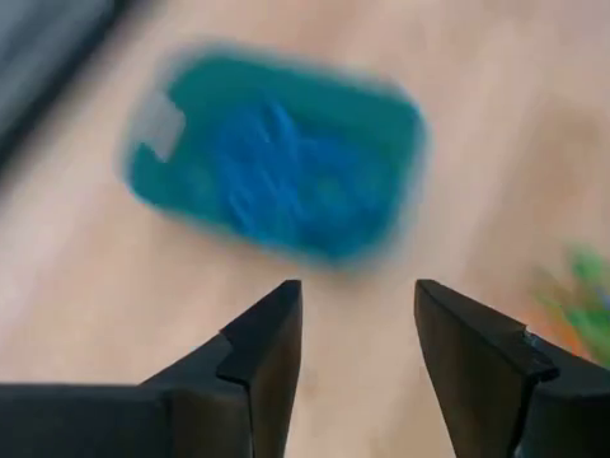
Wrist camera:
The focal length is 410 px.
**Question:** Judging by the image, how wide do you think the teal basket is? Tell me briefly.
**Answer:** Maybe 0.104 m.

